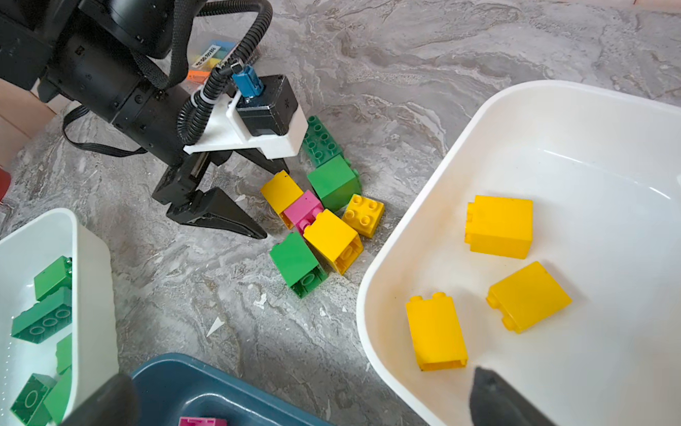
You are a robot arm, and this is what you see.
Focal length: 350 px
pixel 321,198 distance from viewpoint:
32.2 centimetres
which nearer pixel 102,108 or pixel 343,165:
pixel 102,108
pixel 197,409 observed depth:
28.4 centimetres
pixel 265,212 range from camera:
36.6 centimetres
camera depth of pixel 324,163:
35.5 centimetres
